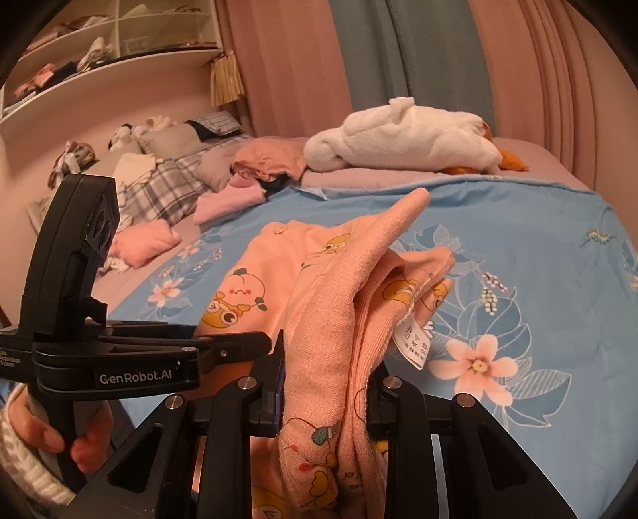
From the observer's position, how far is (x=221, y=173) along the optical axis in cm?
96.4

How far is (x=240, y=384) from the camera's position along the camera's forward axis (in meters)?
0.077

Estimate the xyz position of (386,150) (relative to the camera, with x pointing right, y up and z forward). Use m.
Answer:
(0.183, 0.333, 0.579)

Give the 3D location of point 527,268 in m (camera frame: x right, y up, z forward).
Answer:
(0.360, 0.012, 0.312)

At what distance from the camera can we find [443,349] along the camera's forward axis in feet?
0.816

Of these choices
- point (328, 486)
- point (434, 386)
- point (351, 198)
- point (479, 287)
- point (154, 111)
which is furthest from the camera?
point (154, 111)

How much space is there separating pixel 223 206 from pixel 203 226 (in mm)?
93

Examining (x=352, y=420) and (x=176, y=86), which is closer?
(x=352, y=420)

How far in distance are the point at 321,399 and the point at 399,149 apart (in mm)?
648

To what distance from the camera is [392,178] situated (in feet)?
1.974

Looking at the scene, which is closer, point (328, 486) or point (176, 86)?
point (328, 486)

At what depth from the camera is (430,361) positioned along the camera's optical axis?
24.1cm

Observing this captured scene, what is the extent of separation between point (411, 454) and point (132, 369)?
92 mm

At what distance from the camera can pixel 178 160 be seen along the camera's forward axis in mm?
1046

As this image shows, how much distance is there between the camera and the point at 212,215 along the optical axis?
0.718m

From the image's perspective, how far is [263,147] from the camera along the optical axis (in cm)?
79.6

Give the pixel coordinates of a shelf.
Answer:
(111, 52)

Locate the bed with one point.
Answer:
(538, 159)

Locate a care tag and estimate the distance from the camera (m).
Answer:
(414,339), 0.117 m

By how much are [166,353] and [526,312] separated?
38.7 centimetres
